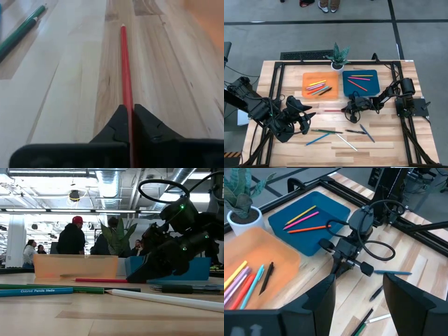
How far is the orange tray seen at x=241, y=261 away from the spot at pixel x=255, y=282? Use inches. Around 4 inches.
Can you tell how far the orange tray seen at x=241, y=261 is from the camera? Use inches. Around 19 inches.
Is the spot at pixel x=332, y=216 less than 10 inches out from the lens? No.
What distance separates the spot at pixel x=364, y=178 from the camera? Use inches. Around 106 inches.
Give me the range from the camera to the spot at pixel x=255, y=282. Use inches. Around 17 inches.
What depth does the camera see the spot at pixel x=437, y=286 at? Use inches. Around 20 inches.
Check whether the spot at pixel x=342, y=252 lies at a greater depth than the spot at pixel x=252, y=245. No.
